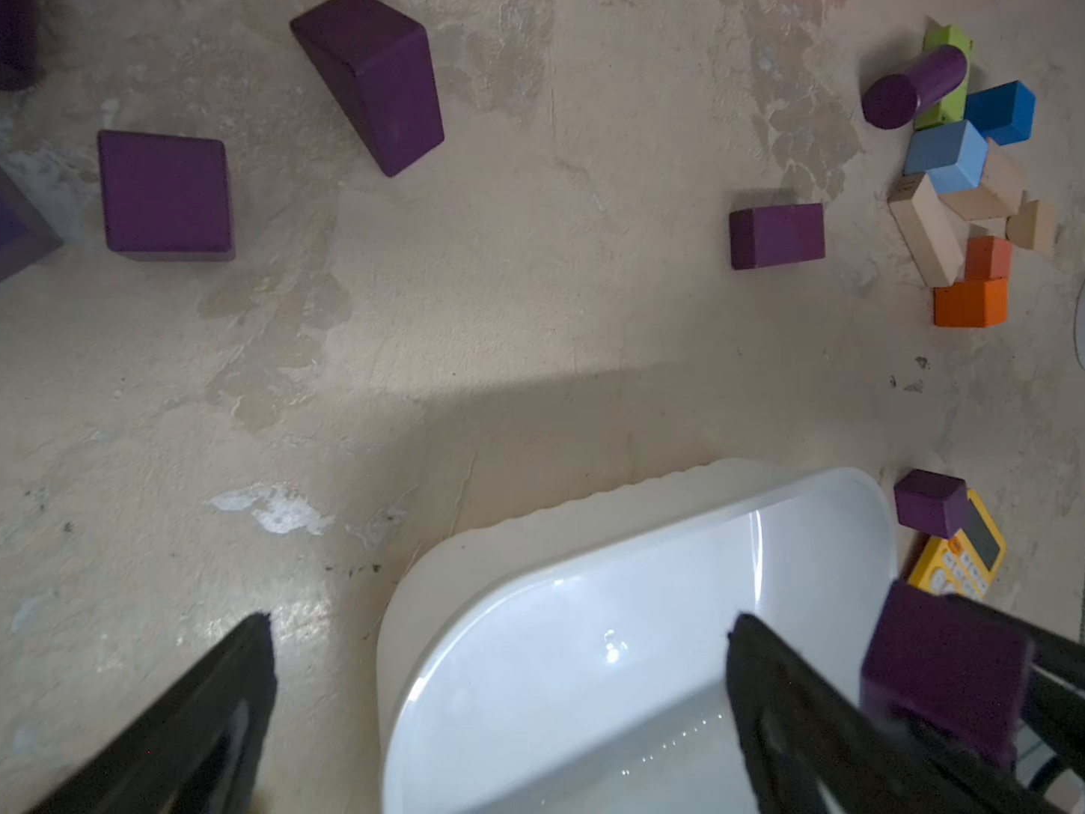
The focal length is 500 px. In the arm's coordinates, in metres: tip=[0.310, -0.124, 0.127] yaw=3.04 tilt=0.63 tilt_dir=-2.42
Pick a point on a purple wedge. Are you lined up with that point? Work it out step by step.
Purple wedge: at (379, 80)
Going straight down, the gripper lands at: (376, 484)
Offset right in the image: about -0.004 m
Offset up in the image: about 0.131 m
Image right, in the arm's axes = (cos(yaw), sin(yaw)) = (cos(3.04), sin(3.04)) = (-0.995, 0.101)
Image up, in the arm's axes = (-sin(yaw), cos(yaw)) = (-0.101, -0.995)
Move = offset right * image right + offset up * image up = -0.004 * (-0.995, 0.101) + 0.131 * (-0.101, -0.995) = (-0.009, -0.131) m
New position = tip + move = (0.310, -0.124) + (-0.009, -0.131) = (0.301, -0.255) m
Distance to move = sqrt((-0.009)^2 + (-0.131)^2) = 0.131 m
Lined up (within 0.02 m)? 0.131 >= 0.02, so no
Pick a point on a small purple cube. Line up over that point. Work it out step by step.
Small purple cube: at (930, 502)
Going straight down, the gripper lands at: (376, 484)
Offset right in the image: about 0.361 m
Offset up in the image: about -0.052 m
Image right, in the arm's axes = (cos(yaw), sin(yaw)) = (cos(3.04), sin(3.04)) = (-0.995, 0.101)
Image up, in the arm's axes = (-sin(yaw), cos(yaw)) = (-0.101, -0.995)
Move = offset right * image right + offset up * image up = 0.361 * (-0.995, 0.101) + (-0.052) * (-0.101, -0.995) = (-0.354, 0.088) m
New position = tip + move = (0.310, -0.124) + (-0.354, 0.088) = (-0.044, -0.036) m
Distance to move = sqrt((-0.354)^2 + 0.088^2) = 0.365 m
Lined up already (within 0.02 m)? 0.365 >= 0.02, so no
